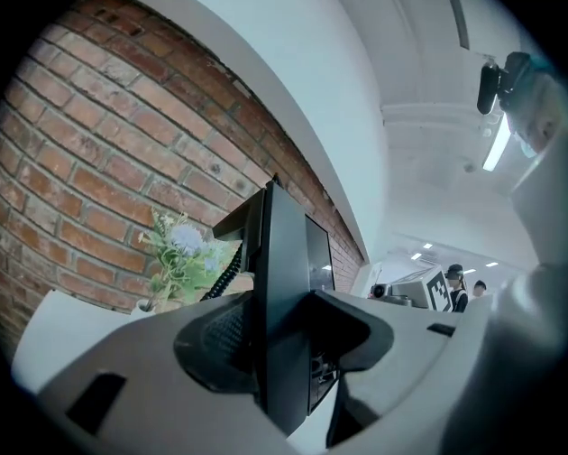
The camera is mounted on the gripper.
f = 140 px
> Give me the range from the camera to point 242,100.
That's 30.1 cm.
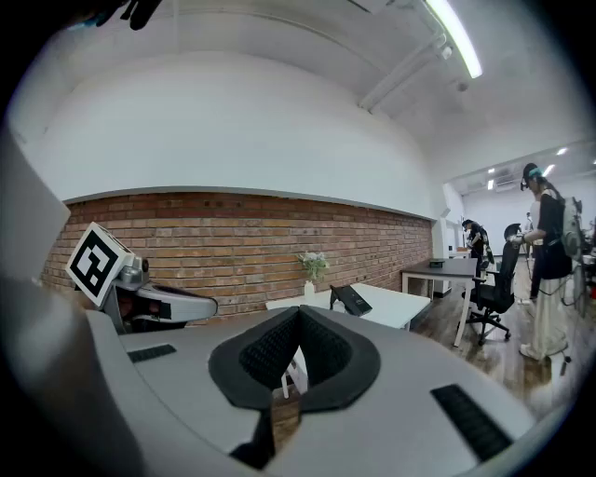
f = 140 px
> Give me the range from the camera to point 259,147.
That's 76.3 cm.
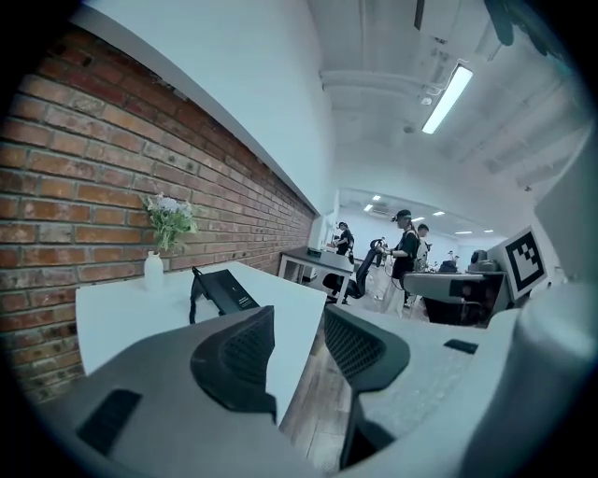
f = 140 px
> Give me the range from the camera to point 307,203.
That's 187.2 cm.
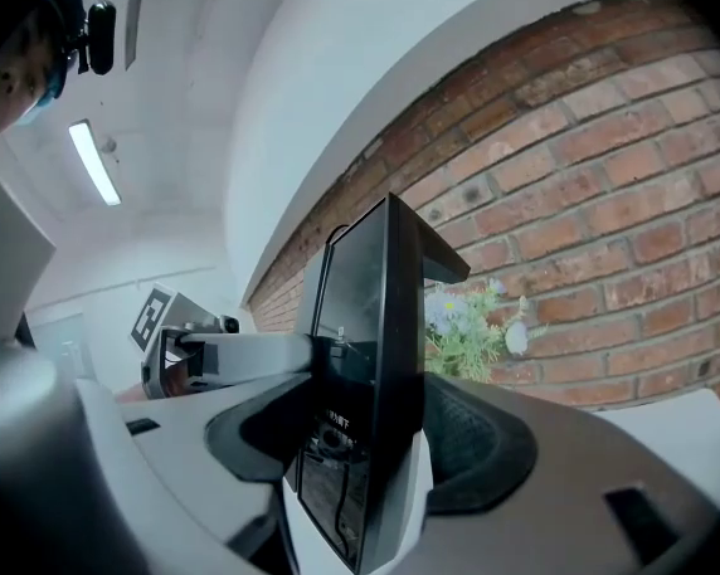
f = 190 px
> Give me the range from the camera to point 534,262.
That's 24.5 cm.
